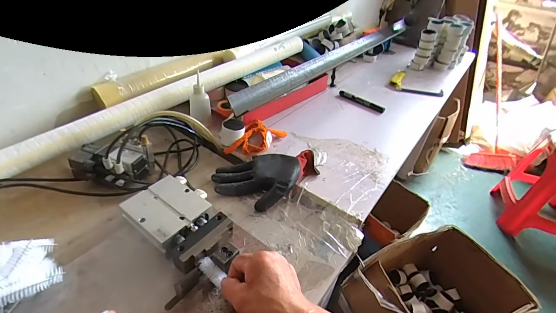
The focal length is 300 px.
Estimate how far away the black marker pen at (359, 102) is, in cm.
83.7
